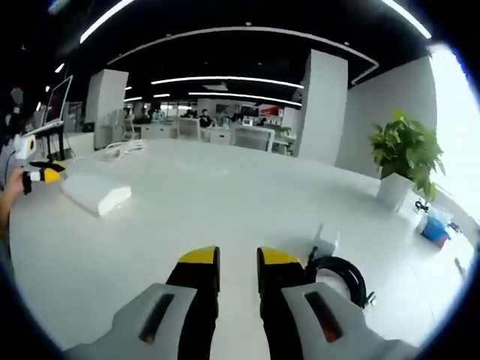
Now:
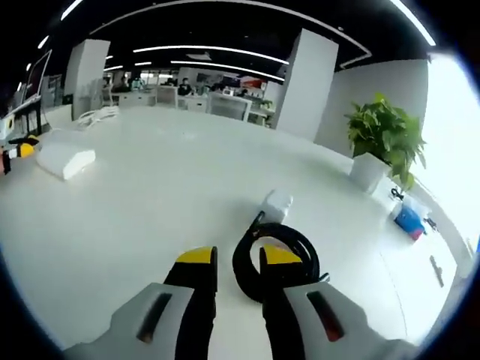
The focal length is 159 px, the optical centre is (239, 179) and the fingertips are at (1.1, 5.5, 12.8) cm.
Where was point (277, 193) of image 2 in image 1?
[326, 228]
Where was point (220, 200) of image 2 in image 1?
[256, 234]
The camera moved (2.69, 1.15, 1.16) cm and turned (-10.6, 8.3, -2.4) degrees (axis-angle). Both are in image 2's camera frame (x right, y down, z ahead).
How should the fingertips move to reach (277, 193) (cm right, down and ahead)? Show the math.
In image 1: (326, 228)
Lens distortion: too large to triangulate
Depth ≈ 20.7 cm
Right of the camera = (x − centre x) × depth / focal length = (277 − 239) × 20.7 / 159 = 4.9 cm
Down from the camera = (y − centre y) × depth / focal length = (193 − 179) × 20.7 / 159 = 1.8 cm
From the fingertips = (right, down, depth) − fingertips = (4.9, 1.8, 20.7) − (1.1, 5.5, 12.8) = (3.8, -3.7, 7.9) cm
Between the fingers? no
